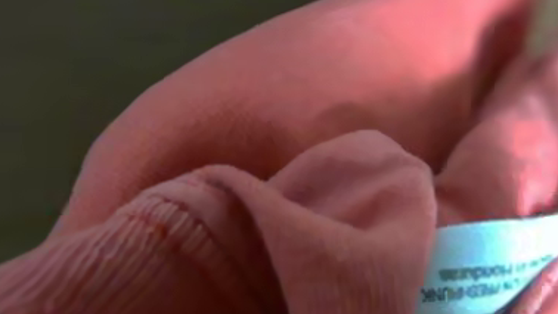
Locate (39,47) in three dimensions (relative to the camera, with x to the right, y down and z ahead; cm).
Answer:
(-6.5, -2.9, 14.6)

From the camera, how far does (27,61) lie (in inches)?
5.71

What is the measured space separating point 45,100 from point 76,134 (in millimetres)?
12

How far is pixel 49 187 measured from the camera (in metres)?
0.14

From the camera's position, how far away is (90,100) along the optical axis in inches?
5.83

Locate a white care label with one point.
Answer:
(501,264)

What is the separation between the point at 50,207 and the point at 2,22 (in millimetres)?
51

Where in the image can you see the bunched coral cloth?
[322,227]

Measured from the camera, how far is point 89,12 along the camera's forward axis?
150 millimetres

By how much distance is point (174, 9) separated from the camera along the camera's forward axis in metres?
0.16

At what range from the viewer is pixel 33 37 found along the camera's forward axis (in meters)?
0.15

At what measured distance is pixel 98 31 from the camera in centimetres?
15.1

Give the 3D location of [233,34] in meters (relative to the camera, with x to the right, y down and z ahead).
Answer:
(-0.013, -0.039, 0.161)

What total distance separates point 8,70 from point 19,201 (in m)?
0.04

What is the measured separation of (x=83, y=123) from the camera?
147mm
